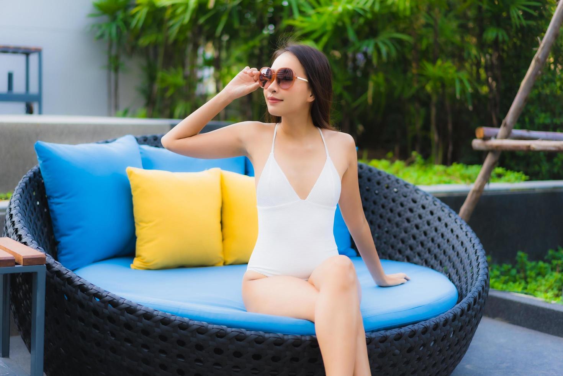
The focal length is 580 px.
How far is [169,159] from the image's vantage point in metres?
2.91

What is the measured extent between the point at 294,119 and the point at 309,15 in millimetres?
3301

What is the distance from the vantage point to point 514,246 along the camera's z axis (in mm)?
4070

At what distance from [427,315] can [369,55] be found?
12.5ft

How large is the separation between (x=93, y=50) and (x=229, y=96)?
587 centimetres

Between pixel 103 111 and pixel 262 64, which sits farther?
pixel 103 111

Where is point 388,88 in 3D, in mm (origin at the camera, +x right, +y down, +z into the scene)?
(997, -925, 5398)

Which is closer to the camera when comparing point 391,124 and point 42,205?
point 42,205

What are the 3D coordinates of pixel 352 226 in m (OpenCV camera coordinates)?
(0.28, 0.15, 2.27)

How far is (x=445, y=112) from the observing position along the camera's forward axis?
5328mm

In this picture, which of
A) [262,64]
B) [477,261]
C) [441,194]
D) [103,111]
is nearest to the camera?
[477,261]

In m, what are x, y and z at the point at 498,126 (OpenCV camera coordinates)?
(1.85, -0.52, 4.93)

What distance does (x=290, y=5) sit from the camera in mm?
5301

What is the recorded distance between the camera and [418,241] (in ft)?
9.33

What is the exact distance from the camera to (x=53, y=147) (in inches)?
98.0

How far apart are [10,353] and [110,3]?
529 centimetres

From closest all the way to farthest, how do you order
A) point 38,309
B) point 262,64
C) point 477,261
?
point 38,309 < point 477,261 < point 262,64

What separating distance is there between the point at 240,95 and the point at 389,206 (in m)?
1.23

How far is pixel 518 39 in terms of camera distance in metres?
4.52

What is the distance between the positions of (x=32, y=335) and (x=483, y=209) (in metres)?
3.11

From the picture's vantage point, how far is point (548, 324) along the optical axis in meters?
3.19

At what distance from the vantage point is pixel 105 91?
7.50 meters

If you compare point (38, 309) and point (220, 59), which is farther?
point (220, 59)
